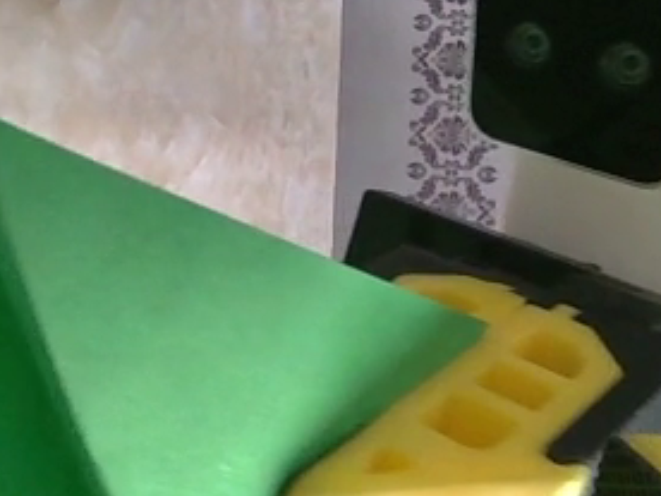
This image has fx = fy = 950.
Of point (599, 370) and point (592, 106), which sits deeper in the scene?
point (592, 106)
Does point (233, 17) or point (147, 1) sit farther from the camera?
point (233, 17)
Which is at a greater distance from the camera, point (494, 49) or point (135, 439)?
point (494, 49)
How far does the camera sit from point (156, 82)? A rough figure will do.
41 cm
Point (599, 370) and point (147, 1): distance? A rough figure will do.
31 cm
